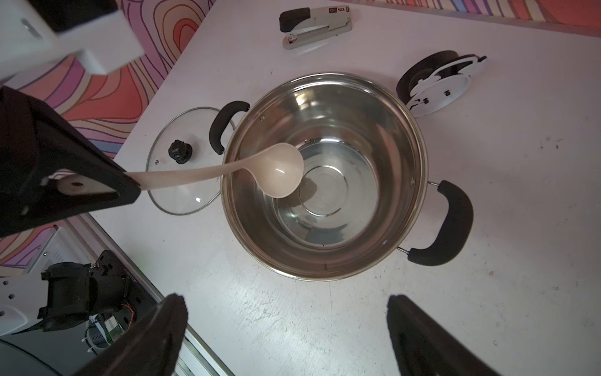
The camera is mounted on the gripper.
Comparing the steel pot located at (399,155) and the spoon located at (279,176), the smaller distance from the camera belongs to the steel pot.
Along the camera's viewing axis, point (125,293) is 429 mm out.
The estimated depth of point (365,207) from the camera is 353 mm.
